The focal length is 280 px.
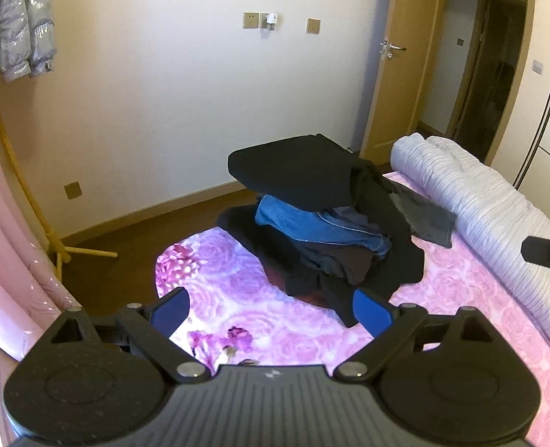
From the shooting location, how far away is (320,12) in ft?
3.490

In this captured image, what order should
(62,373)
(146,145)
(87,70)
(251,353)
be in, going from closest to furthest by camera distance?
(62,373) → (251,353) → (87,70) → (146,145)

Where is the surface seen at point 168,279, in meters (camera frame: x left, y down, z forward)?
(0.234, 0.122, 0.569)

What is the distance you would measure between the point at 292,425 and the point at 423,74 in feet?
7.437

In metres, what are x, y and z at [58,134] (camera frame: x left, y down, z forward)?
(0.923, -0.390, 0.864)

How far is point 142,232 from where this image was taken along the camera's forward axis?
1.372 metres

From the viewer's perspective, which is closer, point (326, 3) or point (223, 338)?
point (223, 338)

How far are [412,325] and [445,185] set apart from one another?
2.991 feet

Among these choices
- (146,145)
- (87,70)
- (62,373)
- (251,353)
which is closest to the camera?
(62,373)

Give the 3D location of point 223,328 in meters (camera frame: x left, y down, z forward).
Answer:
(0.100, 0.205, 0.507)

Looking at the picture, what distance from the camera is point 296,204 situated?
0.388 m

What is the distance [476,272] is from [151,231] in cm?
146.4

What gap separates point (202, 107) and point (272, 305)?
1005 millimetres

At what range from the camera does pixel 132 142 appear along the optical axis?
1.105 meters

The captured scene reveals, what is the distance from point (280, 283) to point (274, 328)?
0.306 feet

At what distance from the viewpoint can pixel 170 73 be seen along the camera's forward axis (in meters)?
0.984

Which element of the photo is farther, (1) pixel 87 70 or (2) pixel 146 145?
(2) pixel 146 145

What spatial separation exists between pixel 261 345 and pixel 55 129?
1.159 m

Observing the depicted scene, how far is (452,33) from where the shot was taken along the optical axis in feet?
6.475

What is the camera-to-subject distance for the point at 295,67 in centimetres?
125.3

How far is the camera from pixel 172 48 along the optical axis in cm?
90.9

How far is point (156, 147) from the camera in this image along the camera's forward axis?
46.75 inches

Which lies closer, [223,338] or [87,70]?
[223,338]
